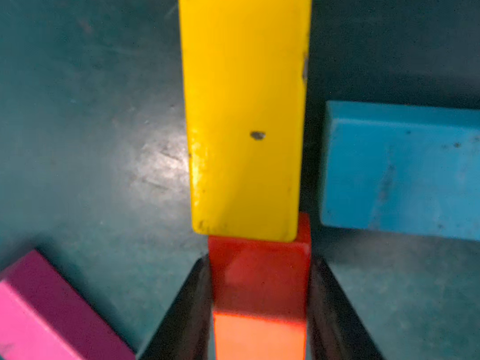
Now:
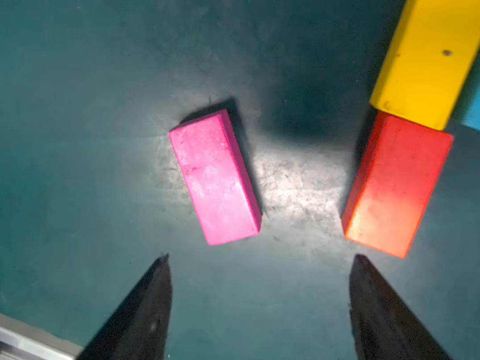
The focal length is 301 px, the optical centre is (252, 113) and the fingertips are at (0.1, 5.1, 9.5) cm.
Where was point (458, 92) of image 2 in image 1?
[298, 184]
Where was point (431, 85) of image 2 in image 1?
[253, 185]
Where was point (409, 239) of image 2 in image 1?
out of view
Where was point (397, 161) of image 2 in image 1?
[245, 293]
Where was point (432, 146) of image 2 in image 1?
[284, 265]
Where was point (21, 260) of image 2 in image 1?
out of view
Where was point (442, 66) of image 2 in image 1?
[258, 156]
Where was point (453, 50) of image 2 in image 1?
[265, 129]
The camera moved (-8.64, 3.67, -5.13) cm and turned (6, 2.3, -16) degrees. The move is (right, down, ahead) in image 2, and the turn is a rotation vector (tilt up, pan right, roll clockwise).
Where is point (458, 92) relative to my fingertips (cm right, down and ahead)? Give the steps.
Match in image 1: (298, 184)
Lens distortion: small
With the camera's turn undone = (298, 184) rotated by (-6, -2.3, 16) degrees = (261, 226)
Shift in x = 261 − 458 = -197 px
Pixels from centre = 261 − 252 = 9 px
Depth = (focal length × move right − pixels from centre × move ahead) ÷ shift = (301 × (-8.64) − 9 × (-5.13)) ÷ (-197) = (-2600.64 − (-46.17)) ÷ (-197) = -2554.47 ÷ (-197) = 13.0 cm
Right of the camera = (x − centre x) × depth ÷ focal length = (458 − 252) × 13.0 ÷ 301 = 8.9 cm
Down from the camera = (y − centre y) × depth ÷ focal length = (92 − 113) × 13.0 ÷ 301 = -0.9 cm
Offset = (right, down, depth) − fingertips = (8.9, -0.9, 13.0) − (0.1, 5.1, 9.5) = (8.8, -6.0, 3.5) cm
Between the fingers? no
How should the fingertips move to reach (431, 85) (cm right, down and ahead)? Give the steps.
Match in image 1: (253, 185)
Lens distortion: small
With the camera's turn undone = (253, 185) rotated by (-6, -2.3, 16) degrees = (216, 215)
Shift in x = 216 − 431 = -215 px
Pixels from centre = 216 − 252 = -36 px
Depth = (focal length × move right − pixels from centre × move ahead) ÷ shift = (301 × (-8.64) − (-36) × (-5.13)) ÷ (-215) = (-2600.64 − 184.68) ÷ (-215) = -2785.32 ÷ (-215) = 13.0 cm
Right of the camera = (x − centre x) × depth ÷ focal length = (431 − 252) × 13.0 ÷ 301 = 7.7 cm
Down from the camera = (y − centre y) × depth ÷ focal length = (85 − 113) × 13.0 ÷ 301 = -1.2 cm
Offset = (right, down, depth) − fingertips = (7.7, -1.2, 13.0) − (0.1, 5.1, 9.5) = (7.6, -6.3, 3.5) cm
Between the fingers? no
